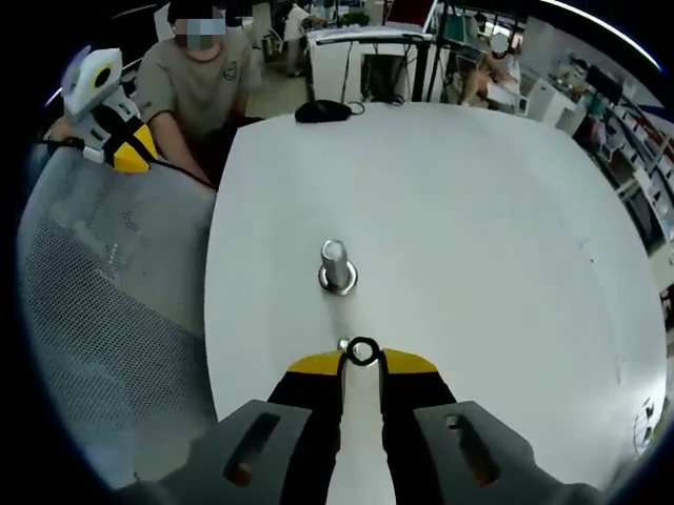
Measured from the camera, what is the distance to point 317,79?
1643 mm

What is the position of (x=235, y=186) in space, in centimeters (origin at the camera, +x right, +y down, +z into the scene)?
(-18.1, -10.4, 30.4)

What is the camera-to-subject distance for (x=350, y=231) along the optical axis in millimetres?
256

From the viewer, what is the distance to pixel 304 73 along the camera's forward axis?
2.869 metres

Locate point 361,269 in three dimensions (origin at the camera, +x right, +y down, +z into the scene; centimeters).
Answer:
(1.1, 1.8, 23.3)

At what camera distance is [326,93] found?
178.8cm

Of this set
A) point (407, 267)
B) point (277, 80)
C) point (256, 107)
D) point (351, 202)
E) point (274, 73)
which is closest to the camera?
point (407, 267)

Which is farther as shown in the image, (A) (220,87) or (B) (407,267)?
(A) (220,87)

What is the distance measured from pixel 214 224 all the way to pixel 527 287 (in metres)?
0.427

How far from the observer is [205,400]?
167 mm

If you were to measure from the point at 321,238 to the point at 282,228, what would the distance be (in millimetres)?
52

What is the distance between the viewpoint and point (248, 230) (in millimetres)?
261

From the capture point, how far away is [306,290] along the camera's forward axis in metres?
0.222

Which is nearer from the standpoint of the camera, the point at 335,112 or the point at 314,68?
the point at 335,112

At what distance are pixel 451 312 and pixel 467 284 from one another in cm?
3.9

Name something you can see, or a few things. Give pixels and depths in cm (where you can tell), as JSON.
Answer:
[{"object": "small dark washer", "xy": [363, 352]}, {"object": "seated person", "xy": [205, 84]}, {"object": "larger bolt", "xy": [337, 266], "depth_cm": 17.3}, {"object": "thin threaded stud", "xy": [342, 344]}, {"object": "grey mesh chair", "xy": [115, 316]}]

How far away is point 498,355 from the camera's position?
181 mm

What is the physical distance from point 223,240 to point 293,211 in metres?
0.100
